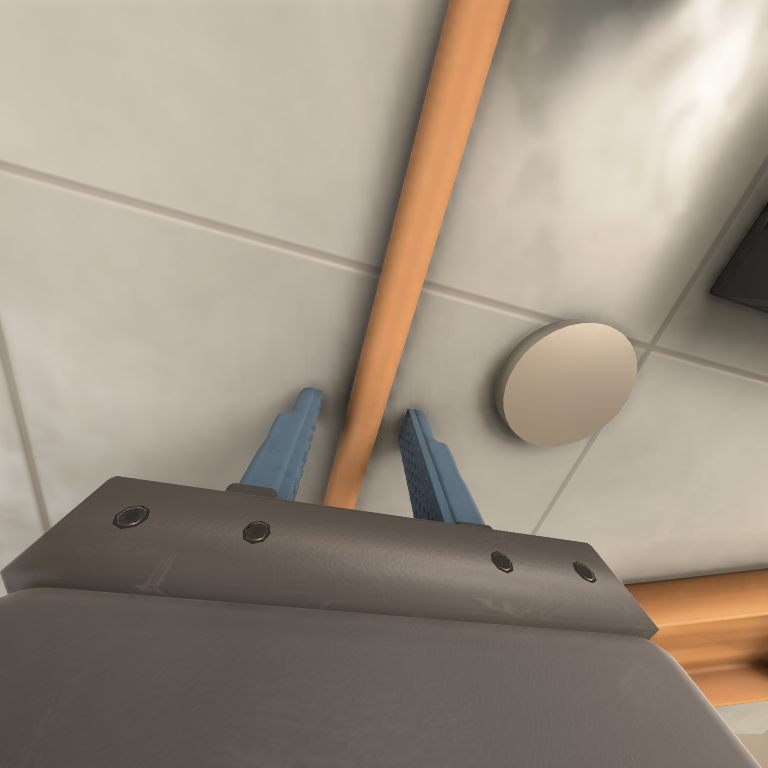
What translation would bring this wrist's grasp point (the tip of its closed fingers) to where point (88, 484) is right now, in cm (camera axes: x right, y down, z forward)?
(-15.1, 3.9, 0.4)

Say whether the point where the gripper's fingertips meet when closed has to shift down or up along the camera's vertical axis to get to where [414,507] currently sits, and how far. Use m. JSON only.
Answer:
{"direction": "down", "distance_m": 0.031}

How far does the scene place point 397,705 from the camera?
35 millimetres

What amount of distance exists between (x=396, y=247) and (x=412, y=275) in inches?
0.47

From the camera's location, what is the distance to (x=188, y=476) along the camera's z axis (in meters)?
0.16

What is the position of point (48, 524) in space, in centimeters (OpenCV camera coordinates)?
(-19.5, 8.2, 16.4)

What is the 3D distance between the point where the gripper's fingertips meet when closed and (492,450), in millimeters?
80

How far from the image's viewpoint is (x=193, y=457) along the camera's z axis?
0.15 meters

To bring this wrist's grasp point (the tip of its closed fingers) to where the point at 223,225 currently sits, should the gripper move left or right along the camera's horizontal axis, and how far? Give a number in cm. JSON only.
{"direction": "left", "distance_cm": 5.2}

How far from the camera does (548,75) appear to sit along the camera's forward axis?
4.02 inches

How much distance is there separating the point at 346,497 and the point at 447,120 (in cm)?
16.4

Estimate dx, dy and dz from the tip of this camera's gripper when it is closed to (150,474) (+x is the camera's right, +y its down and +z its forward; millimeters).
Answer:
(-117, 33, 5)

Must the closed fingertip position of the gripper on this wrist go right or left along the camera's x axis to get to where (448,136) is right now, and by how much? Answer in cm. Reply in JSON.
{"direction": "right", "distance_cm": 3.3}

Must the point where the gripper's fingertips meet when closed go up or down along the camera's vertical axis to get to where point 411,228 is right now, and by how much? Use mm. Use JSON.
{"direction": "up", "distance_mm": 74}

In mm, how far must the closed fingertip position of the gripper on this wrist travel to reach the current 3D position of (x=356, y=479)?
34

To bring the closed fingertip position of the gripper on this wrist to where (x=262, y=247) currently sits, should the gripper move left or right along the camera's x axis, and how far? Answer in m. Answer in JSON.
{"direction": "left", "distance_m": 0.039}

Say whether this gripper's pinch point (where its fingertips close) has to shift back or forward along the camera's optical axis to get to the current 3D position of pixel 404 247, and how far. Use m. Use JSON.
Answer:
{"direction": "back", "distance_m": 0.045}

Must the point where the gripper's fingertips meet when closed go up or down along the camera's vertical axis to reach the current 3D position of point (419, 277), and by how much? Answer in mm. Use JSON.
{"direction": "up", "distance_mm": 59}

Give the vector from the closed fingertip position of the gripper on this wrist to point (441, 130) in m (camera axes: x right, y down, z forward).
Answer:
(0.031, -0.101, -0.058)
